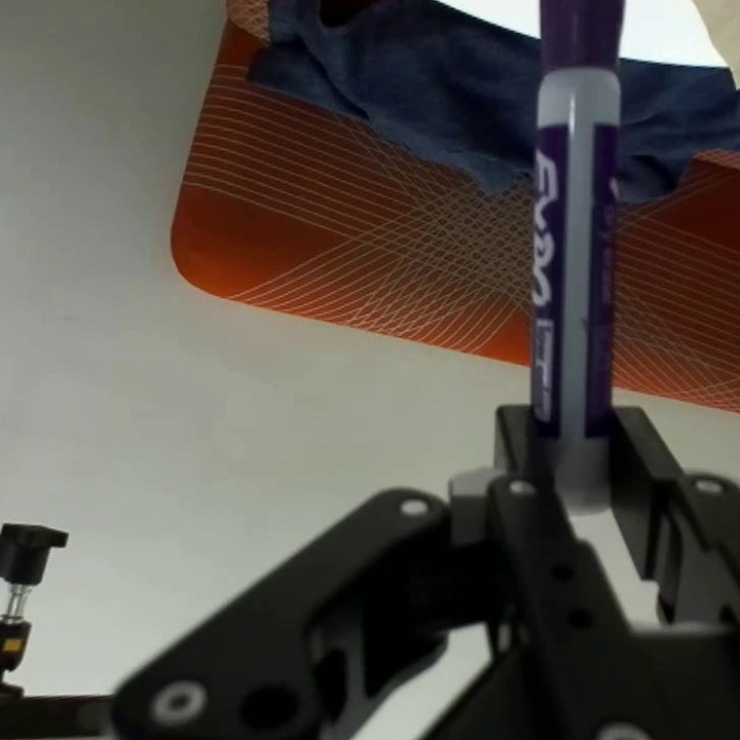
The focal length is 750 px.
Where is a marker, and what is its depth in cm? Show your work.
Pixel: (576, 267)
Edge pixels: (535, 253), (611, 256)
Size in the image = √((611 - 535)² + (256 - 253)²) = 76 px
Actual size ≈ 1.6 cm
Distance from the camera = focal length · actual size / size in the image = 750 · 1.6 / 76 = 15.8 cm
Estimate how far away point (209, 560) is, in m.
1.16
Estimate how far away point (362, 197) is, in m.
1.06
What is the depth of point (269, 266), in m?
1.06
